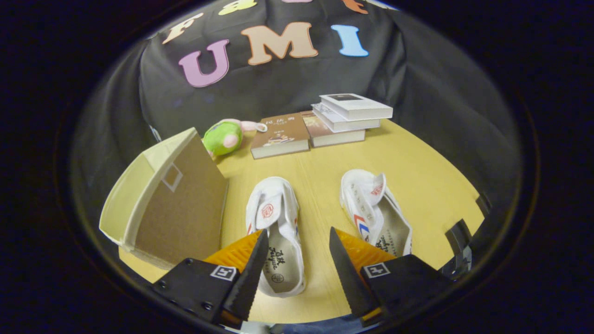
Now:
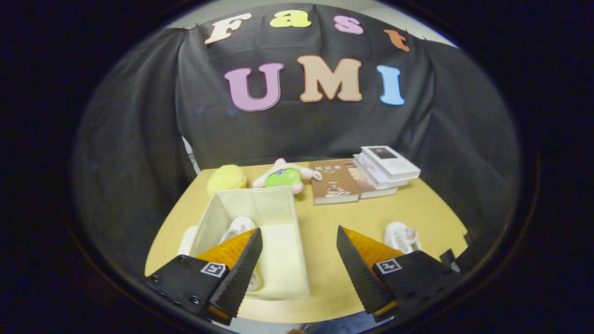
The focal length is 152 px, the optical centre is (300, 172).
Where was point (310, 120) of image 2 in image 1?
[262, 82]
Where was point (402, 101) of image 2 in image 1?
[365, 53]
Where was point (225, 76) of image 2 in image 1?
[179, 63]
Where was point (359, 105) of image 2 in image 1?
[316, 61]
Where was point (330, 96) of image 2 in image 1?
[281, 56]
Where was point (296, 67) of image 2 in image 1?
[241, 38]
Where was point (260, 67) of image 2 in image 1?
[207, 47]
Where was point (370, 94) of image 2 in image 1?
[326, 49]
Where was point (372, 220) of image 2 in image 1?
[328, 171]
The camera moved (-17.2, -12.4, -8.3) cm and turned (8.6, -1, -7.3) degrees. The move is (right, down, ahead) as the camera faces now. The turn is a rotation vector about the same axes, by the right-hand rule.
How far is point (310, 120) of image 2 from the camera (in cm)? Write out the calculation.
Same point in image 1: (262, 82)
Lens distortion: too large to triangulate
Depth ≈ 79.7 cm
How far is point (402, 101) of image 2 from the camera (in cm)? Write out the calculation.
Same point in image 1: (365, 53)
Lens distortion: too large to triangulate
Depth ≈ 71.0 cm
